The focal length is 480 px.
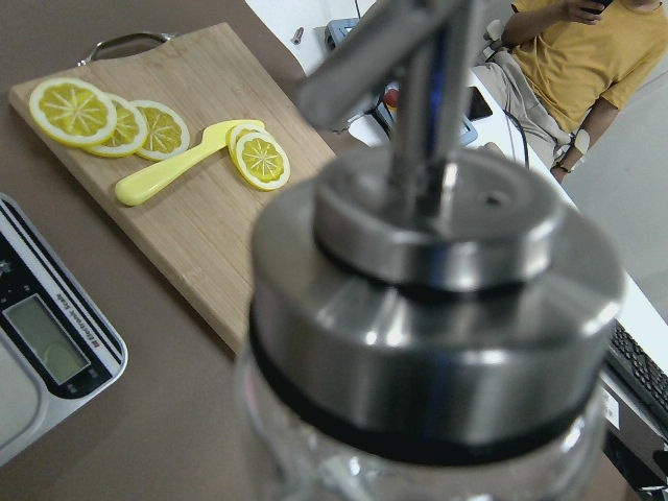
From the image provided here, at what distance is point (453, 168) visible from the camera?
20.4cm

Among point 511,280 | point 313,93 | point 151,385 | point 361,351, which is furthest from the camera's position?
point 151,385

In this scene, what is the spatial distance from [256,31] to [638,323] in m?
1.025

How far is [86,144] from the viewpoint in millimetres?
350

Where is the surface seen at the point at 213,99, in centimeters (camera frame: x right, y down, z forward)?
(-11.4, -14.0, 45.1)

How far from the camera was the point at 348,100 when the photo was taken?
0.150 metres

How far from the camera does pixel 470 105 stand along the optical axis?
1.025 m

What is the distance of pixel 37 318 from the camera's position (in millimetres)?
289

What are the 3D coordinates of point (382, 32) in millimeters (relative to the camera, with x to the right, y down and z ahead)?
(14, -65, 145)

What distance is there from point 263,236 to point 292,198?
0.098 feet

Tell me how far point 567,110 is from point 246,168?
1612 millimetres

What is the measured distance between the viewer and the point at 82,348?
297mm

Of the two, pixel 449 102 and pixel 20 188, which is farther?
pixel 20 188

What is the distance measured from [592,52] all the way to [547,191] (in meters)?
1.712

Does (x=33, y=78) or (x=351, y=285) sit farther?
(x=33, y=78)

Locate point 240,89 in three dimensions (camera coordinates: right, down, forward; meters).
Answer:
(-0.094, -0.158, 0.478)

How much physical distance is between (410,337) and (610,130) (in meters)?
2.307

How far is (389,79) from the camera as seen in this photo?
0.154 meters

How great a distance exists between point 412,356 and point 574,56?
1.804 metres

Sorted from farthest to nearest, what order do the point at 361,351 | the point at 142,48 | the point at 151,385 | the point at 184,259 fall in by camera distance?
1. the point at 142,48
2. the point at 184,259
3. the point at 151,385
4. the point at 361,351

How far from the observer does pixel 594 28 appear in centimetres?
163.0

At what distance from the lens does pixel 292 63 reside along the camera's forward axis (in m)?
0.559

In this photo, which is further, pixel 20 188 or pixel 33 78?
pixel 33 78
